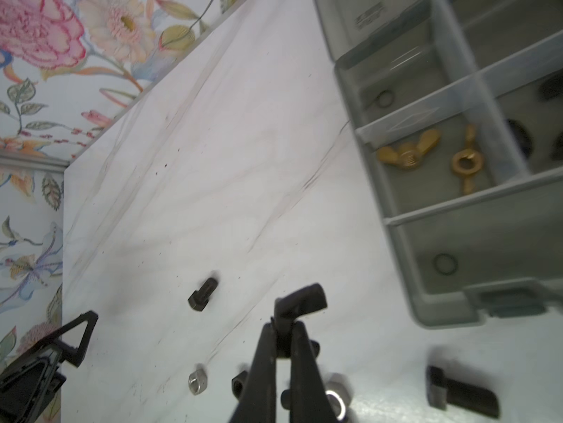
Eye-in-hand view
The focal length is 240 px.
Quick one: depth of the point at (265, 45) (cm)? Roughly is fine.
30
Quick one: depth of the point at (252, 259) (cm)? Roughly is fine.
29
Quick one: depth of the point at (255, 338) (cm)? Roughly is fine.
28
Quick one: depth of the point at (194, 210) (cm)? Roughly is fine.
35
